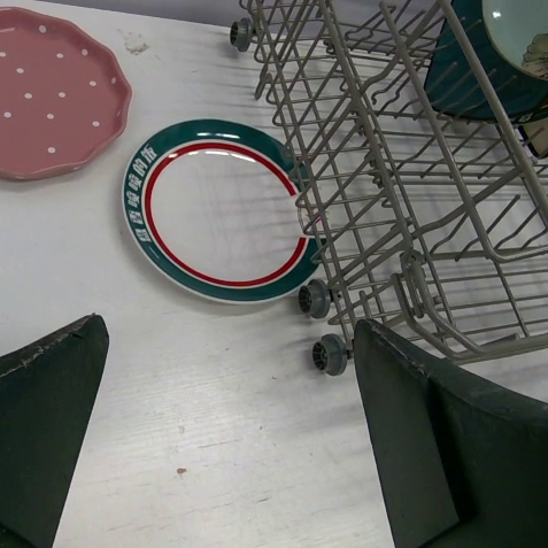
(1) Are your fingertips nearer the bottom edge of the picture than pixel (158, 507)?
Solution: No.
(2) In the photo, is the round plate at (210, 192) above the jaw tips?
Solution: Yes.
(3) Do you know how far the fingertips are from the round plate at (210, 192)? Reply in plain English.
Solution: Right now, the round plate at (210, 192) is 30.6cm from the gripper tips.
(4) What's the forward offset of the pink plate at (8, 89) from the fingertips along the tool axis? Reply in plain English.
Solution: Counting only the direction the gripper points, the pink plate at (8, 89) is ahead of the jaw tips by 31.0cm.
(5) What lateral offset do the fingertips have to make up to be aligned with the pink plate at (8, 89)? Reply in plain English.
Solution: The left/right gap between the gripper fingers and the pink plate at (8, 89) measures 21.3cm to the left.
